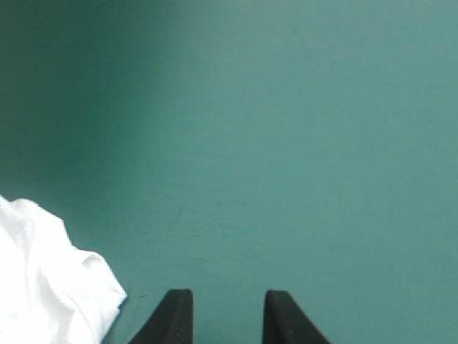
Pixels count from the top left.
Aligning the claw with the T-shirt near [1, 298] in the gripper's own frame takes 18.7 centimetres to the left and 13.9 centimetres down.
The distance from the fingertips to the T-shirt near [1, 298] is 32.7 centimetres.
